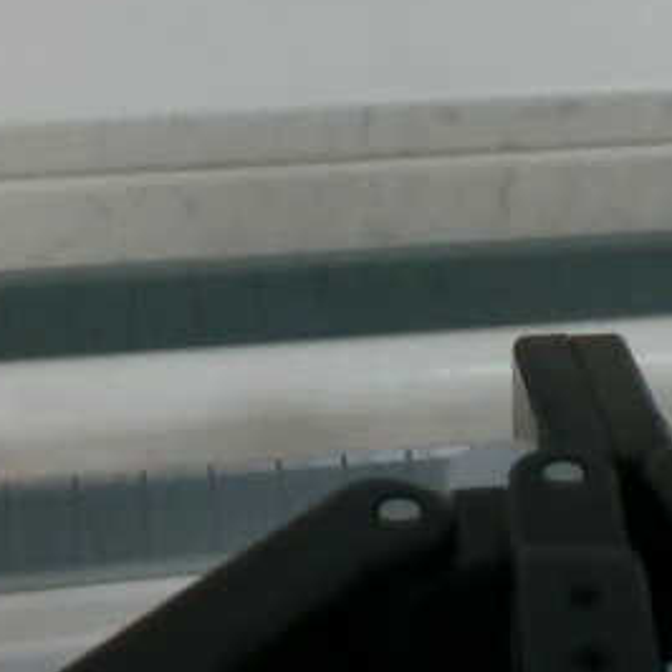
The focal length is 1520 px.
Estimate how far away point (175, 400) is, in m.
0.257
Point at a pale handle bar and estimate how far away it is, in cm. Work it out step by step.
Location: (155, 402)
Opposite edges: (332, 342), (340, 451)
Span in the image = √((340 - 332)² + (451 - 342)²) = 109 px
Real span ≈ 2.0 cm
Distance = focal length × real span / span in the image = 1520 × 2.0 / 109 = 27.9 cm
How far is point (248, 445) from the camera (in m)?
0.265
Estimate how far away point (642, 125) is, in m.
0.282
